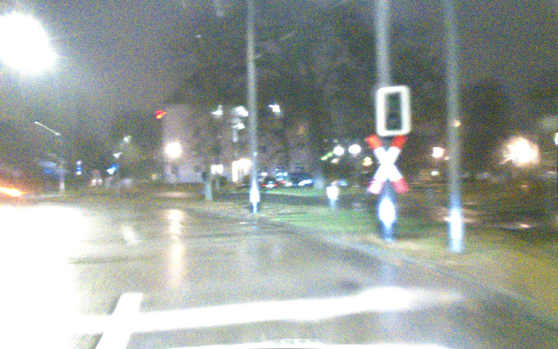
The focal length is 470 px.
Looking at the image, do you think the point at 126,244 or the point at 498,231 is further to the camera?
the point at 498,231

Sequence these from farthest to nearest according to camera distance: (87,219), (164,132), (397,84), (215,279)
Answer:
(164,132) > (397,84) > (87,219) > (215,279)

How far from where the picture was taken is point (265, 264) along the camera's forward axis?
26.5 ft

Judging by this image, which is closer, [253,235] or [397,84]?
[253,235]

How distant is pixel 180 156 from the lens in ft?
242

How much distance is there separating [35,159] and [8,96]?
16318 mm

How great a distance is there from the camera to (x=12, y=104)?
3493 centimetres

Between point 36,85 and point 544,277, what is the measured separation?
3739 centimetres

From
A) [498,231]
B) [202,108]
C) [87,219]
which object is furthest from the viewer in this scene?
[202,108]

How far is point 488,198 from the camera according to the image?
22.9 m

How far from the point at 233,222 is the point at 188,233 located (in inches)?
97.6

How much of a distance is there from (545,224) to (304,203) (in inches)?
418

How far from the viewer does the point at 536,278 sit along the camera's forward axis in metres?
6.12

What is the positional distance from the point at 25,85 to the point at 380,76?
26836 mm

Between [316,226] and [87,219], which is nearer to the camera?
[316,226]

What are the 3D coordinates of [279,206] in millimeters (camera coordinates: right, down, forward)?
(-176, 1440, 20568)

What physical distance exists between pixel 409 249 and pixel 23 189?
49.6 meters

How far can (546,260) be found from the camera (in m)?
7.49

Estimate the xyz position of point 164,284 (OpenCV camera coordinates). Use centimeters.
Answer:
(-173, 156, 682)

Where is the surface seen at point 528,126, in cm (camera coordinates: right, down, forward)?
(693, -122, 1328)

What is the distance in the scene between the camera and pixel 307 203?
21.3 meters

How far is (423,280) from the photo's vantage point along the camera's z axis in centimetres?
672

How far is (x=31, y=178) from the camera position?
4896 cm
